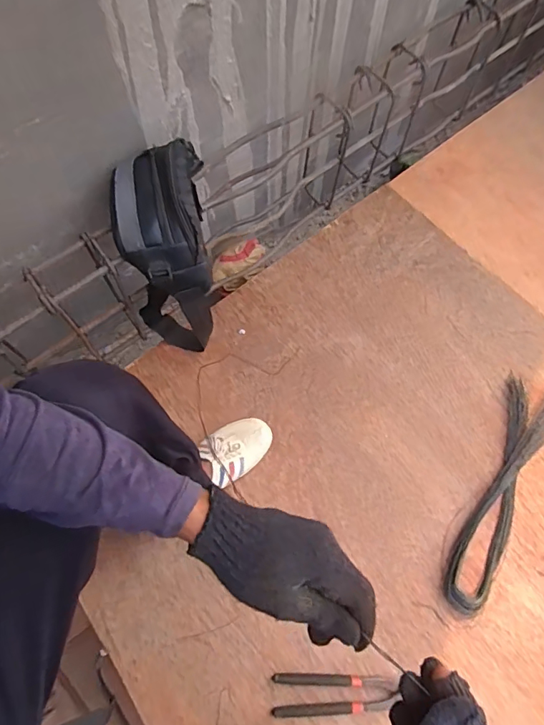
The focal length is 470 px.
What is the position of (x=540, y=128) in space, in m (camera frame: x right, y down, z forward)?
(0.653, -0.571, 1.147)

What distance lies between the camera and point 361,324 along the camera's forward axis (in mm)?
975

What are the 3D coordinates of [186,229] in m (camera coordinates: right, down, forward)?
(-0.125, -0.195, 0.691)

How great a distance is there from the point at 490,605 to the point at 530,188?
0.908 meters

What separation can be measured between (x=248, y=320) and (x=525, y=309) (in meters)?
0.585

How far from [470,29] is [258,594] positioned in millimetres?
1283

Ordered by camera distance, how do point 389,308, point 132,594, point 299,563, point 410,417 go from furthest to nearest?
point 389,308
point 410,417
point 132,594
point 299,563

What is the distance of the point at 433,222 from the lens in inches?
42.51

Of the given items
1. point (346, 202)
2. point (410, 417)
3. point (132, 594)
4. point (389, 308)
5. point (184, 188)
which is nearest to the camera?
point (184, 188)

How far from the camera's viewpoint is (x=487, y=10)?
41.50 inches

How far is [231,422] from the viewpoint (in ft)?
2.883

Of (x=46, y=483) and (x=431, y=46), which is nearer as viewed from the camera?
(x=46, y=483)

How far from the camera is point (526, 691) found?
0.718m

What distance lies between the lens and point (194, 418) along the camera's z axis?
35.16 inches

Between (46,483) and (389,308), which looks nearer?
(46,483)

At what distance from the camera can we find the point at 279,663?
28.86 inches

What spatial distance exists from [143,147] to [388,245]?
1.870ft

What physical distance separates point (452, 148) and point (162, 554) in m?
1.148

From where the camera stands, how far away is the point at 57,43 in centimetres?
59.3

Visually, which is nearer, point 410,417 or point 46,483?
point 46,483

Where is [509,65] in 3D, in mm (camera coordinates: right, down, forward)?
(632, -793, 1256)

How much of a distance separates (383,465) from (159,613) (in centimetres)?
45.2

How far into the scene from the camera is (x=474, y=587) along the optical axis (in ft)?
2.496
